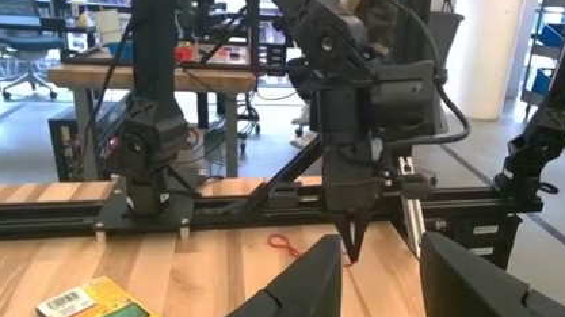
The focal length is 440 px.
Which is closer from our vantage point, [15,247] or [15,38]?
[15,247]

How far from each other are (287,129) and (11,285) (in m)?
3.276

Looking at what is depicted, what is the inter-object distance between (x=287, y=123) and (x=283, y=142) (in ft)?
1.614

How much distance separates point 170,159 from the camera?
0.624m

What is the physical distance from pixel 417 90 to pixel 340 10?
4.75 inches

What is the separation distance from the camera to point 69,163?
2.498m

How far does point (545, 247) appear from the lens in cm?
218.5

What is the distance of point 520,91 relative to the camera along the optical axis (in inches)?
176.15

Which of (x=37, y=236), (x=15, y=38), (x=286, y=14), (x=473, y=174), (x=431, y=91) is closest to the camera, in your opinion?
(x=431, y=91)

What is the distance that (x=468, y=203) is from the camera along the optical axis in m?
0.694

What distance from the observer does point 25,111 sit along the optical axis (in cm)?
424.8

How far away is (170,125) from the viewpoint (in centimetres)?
60.0

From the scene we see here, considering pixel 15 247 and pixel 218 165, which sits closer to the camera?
pixel 15 247

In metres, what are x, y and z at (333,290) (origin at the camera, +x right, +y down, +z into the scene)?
(0.010, 0.025, 0.081)

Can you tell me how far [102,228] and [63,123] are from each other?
2052mm

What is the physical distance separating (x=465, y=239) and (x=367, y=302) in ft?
0.968

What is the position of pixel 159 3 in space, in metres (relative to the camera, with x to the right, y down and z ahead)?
(-0.140, -0.179, 0.539)

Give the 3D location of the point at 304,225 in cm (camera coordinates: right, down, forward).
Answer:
(3.5, 10.2, 66.6)

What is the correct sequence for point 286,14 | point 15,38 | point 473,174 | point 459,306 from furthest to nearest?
1. point 15,38
2. point 473,174
3. point 286,14
4. point 459,306

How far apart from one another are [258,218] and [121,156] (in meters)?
0.203

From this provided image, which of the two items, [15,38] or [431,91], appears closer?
[431,91]

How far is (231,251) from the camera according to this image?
0.602 meters

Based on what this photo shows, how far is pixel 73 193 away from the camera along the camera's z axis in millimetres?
767
